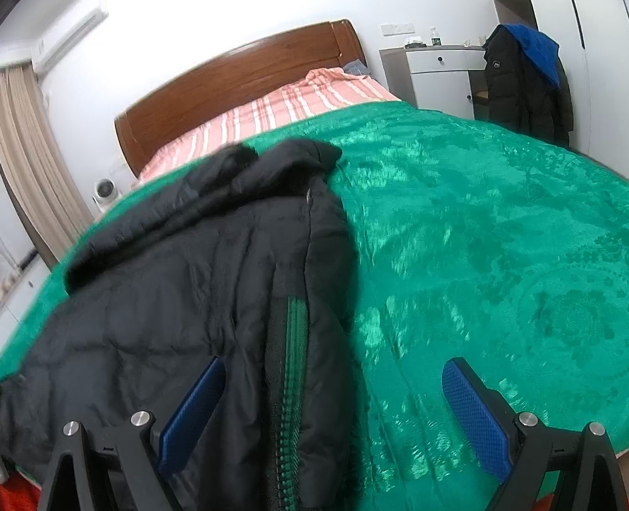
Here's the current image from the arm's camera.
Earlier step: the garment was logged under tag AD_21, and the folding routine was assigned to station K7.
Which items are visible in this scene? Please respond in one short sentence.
The scene shows a bed with a headboard and covers, dark jackets, a curtain, a wall-mounted air conditioner, a white cabinet and gripper jaws.
How far into the scene is the hanging dark coat seen at (524, 86), counting from the camera?
964 mm
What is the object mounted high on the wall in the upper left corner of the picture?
A white air conditioner
Tell me the distance from the camera to the green bedspread seen at (511, 264).
165 mm
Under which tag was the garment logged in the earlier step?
Tag AD_21
For the wooden headboard seen at (237, 81) and the black jacket seen at (183, 286), whose distance to the camera is larger?
the wooden headboard
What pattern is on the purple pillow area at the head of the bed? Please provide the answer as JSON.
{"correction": "The fabric at the head of the bed is not purple; it is pink or coral and white.", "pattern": "stripes"}
